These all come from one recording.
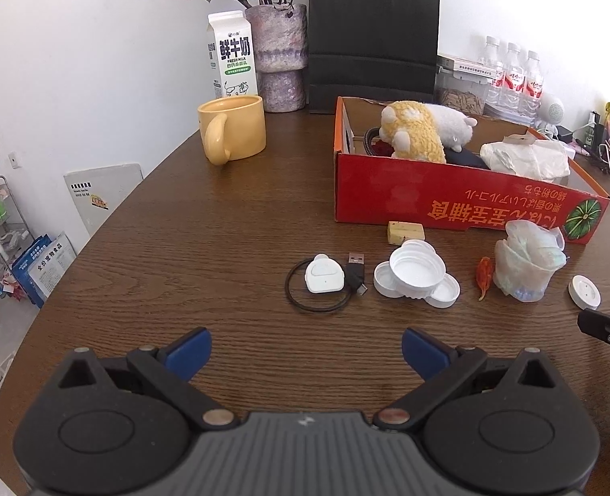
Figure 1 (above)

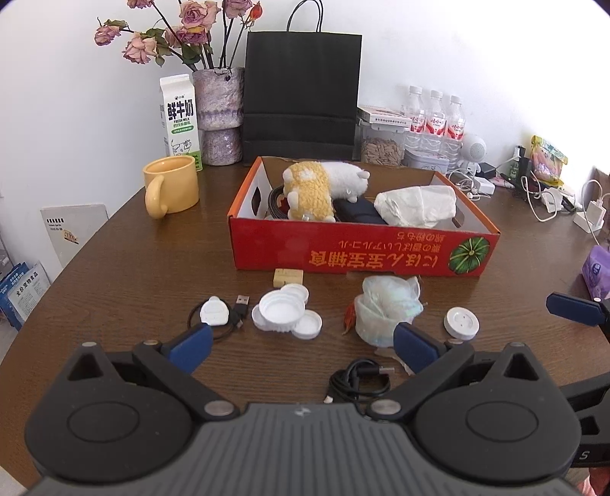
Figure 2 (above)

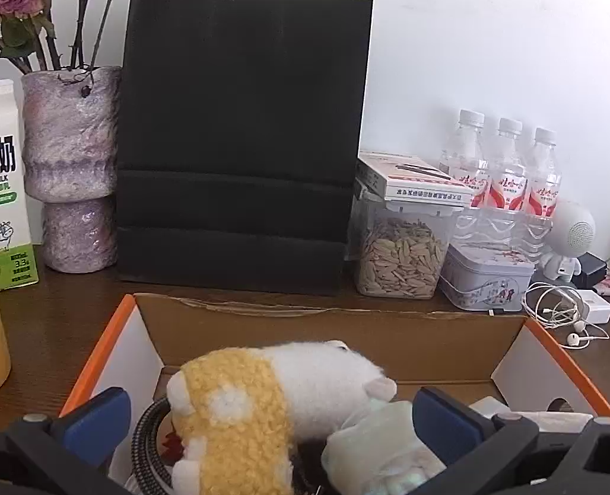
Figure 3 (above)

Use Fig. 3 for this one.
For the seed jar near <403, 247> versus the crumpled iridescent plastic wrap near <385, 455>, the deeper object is the seed jar.
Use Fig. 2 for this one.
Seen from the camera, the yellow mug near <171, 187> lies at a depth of 41.6 cm.
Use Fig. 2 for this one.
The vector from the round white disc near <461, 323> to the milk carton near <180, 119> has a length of 62.4 cm.
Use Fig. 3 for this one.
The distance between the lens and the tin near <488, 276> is 48.7 cm.
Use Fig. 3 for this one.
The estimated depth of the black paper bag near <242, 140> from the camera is 44.1 cm.
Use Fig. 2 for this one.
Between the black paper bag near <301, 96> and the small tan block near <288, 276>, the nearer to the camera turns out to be the small tan block.
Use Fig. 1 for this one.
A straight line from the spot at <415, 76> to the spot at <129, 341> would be 61.6 cm long.
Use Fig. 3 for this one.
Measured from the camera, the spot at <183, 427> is 19.5 cm away.
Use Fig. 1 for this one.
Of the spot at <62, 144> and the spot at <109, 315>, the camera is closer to the spot at <109, 315>.
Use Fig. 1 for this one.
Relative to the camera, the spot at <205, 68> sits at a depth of 62.6 cm.
